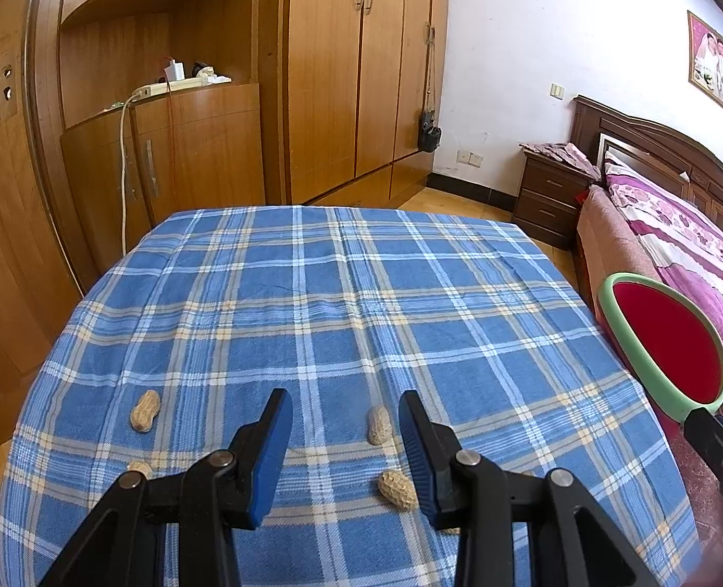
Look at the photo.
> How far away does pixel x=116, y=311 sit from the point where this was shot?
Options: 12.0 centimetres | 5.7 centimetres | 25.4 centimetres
25.4 centimetres
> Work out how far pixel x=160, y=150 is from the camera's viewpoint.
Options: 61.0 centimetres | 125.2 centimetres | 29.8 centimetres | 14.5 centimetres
61.0 centimetres
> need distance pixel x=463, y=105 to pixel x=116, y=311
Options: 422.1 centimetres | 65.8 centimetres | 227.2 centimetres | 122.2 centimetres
227.2 centimetres
